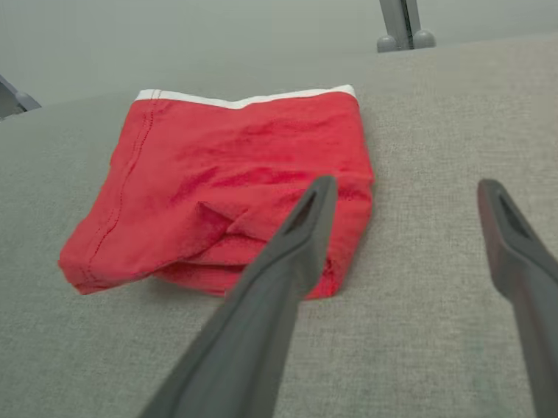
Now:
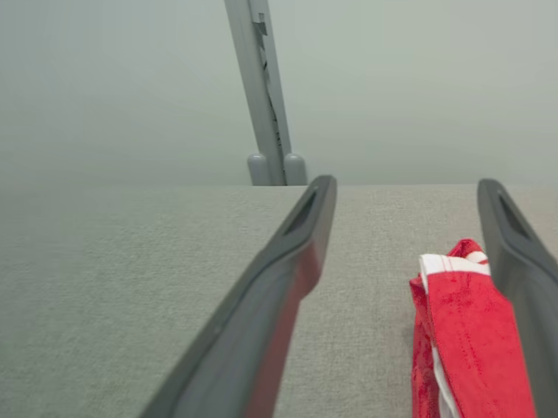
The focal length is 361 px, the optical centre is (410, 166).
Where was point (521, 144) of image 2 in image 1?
out of view
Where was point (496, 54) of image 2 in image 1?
out of view
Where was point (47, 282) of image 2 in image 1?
hidden
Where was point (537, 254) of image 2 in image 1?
on the gripper
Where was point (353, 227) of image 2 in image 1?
[549, 65]
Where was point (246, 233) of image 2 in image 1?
[434, 80]
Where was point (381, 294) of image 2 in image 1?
out of view
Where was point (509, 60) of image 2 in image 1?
out of view
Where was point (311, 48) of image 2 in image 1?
out of view
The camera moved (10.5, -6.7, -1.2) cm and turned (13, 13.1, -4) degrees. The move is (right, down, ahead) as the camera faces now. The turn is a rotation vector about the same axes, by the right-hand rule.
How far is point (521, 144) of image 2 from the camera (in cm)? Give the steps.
Match in image 1: out of view, so can't triangulate
Depth ~ 71.5 cm
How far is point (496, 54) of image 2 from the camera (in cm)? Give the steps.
Match in image 1: out of view, so can't triangulate
Depth ~ 61.7 cm
